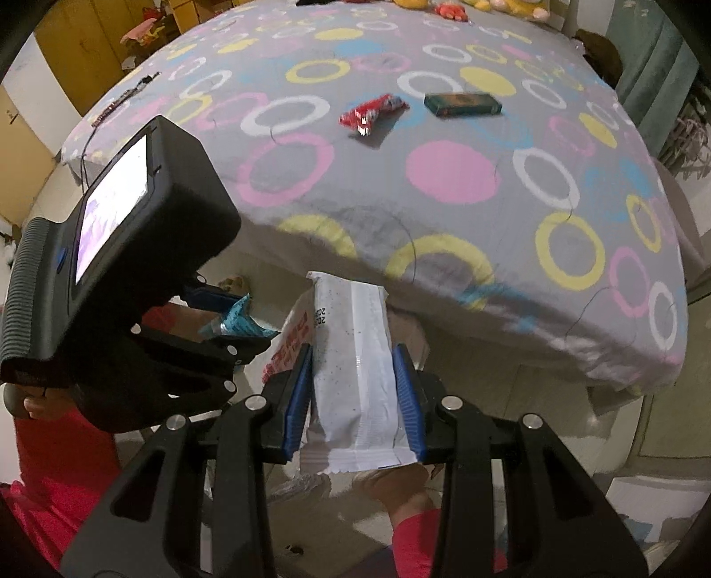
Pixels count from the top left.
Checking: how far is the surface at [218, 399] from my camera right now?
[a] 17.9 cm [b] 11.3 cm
[b]

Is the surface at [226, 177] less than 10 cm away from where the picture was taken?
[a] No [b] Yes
[a]

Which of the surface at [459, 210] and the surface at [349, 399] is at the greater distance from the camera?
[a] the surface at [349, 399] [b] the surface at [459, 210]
[b]

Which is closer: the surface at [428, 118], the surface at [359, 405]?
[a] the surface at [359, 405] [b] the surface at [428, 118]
[a]

